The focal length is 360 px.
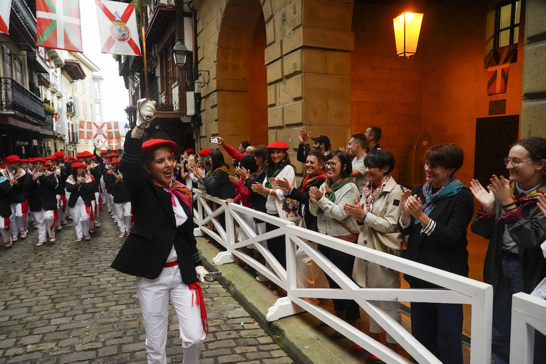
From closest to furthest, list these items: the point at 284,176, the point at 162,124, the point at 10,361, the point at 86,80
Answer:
the point at 10,361 < the point at 284,176 < the point at 162,124 < the point at 86,80

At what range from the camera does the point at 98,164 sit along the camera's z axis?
14.4m

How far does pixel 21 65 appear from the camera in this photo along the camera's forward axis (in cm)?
2111

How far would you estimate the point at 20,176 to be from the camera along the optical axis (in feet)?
29.2

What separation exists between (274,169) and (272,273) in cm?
153

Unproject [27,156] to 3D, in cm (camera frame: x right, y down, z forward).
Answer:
(-1602, -169, 2361)

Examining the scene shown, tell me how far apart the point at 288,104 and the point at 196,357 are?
5.11m

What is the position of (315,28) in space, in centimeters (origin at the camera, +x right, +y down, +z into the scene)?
(76, -273, 644)

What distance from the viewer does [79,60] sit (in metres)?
48.7

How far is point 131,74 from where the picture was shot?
2703 cm

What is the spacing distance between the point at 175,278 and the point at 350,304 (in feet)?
5.95

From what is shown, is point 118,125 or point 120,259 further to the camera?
point 118,125

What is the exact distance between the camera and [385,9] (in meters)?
9.07

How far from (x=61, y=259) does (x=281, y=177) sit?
5432 mm

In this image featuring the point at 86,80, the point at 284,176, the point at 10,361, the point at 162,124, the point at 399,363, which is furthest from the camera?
the point at 86,80

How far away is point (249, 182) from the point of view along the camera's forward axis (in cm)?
556

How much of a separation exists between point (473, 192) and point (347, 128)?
14.8ft

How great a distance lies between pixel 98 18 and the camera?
10891mm

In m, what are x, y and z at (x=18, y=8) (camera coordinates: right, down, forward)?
(-11.95, -8.16, 17.05)

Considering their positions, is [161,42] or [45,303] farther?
[161,42]

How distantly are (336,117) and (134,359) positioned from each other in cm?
508

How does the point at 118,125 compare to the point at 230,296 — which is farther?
the point at 118,125

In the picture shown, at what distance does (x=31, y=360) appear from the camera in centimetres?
372
